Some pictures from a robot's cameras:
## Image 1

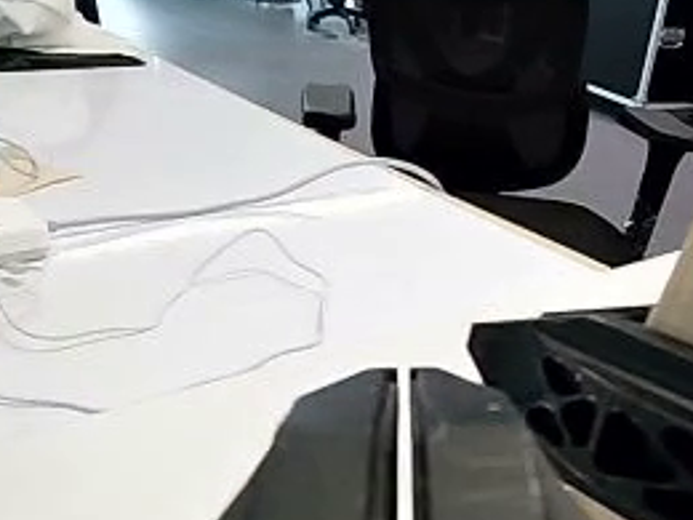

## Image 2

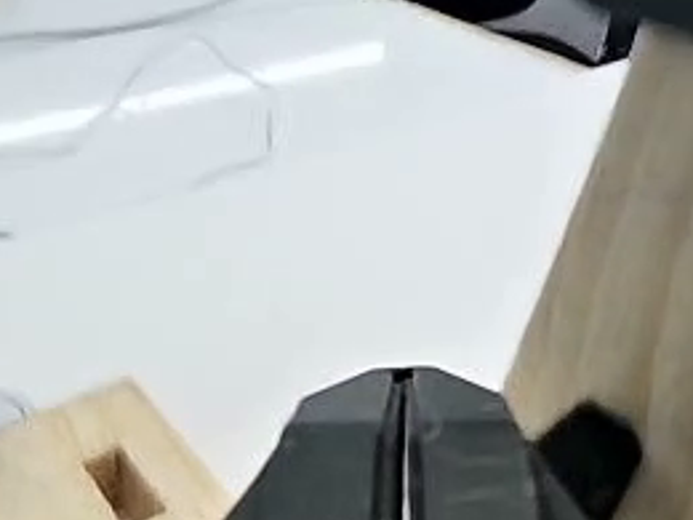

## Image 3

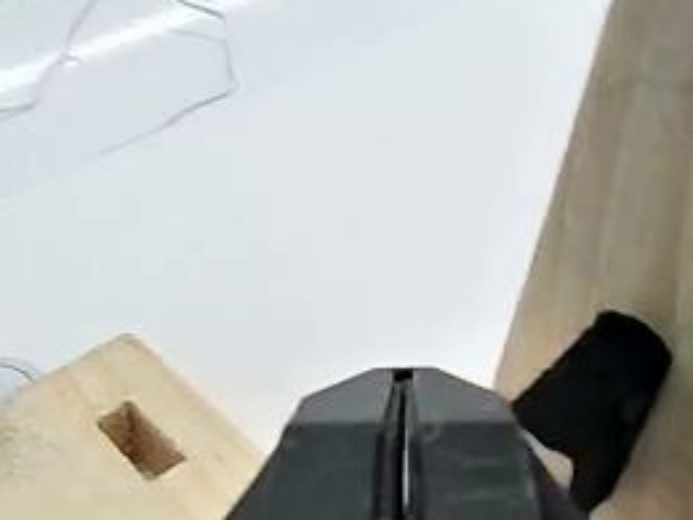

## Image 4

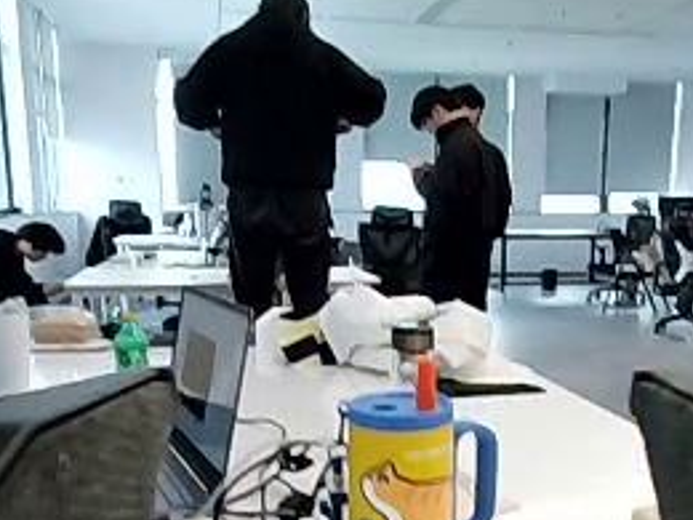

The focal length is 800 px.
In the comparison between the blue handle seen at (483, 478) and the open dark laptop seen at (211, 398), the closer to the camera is the blue handle.
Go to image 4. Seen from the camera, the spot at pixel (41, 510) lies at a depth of 7.0 centimeters.
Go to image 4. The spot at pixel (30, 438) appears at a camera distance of 7.0 centimeters.
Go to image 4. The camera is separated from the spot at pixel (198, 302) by 112.9 centimeters.
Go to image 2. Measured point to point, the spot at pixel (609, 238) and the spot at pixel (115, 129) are 47.7 centimeters apart.
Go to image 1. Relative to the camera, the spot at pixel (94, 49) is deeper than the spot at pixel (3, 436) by 98.6 centimeters.
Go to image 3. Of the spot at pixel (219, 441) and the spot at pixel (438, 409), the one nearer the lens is the spot at pixel (438, 409).
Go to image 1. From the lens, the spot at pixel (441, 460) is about 7.3 centimeters away.
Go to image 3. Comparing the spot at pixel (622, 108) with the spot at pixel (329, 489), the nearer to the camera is the spot at pixel (329, 489).
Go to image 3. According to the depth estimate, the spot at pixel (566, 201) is 11.4 centimeters from the camera.
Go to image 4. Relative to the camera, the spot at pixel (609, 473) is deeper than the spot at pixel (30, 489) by 95.0 centimeters.
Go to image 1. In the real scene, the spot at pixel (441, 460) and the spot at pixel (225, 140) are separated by 96.9 centimeters, point to point.
